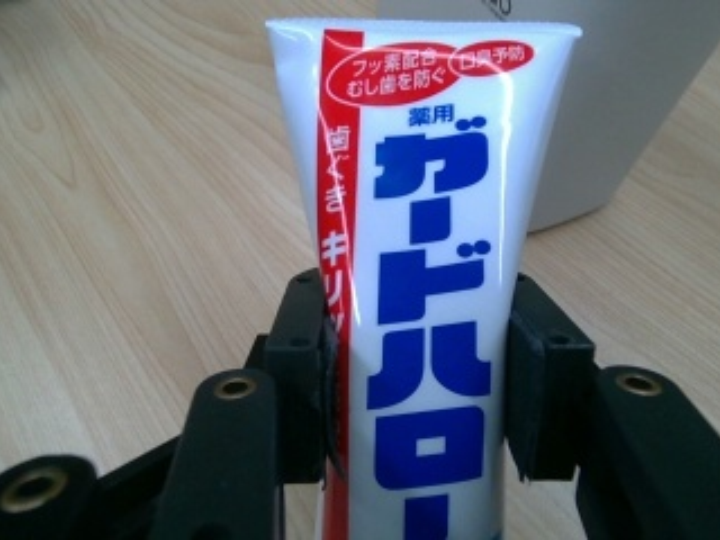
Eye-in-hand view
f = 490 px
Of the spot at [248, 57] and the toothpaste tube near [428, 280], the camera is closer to the toothpaste tube near [428, 280].
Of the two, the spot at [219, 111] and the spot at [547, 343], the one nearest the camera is the spot at [547, 343].
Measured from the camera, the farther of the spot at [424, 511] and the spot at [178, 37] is the spot at [178, 37].
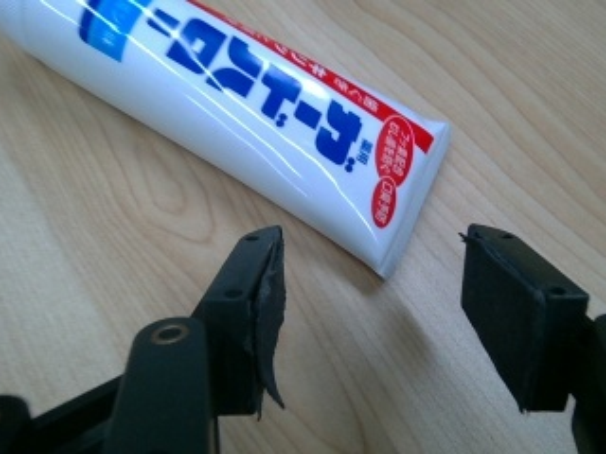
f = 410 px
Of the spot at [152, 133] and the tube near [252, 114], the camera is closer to the tube near [252, 114].
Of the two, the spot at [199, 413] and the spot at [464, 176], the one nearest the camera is the spot at [199, 413].
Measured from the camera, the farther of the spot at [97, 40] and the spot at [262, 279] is the spot at [97, 40].
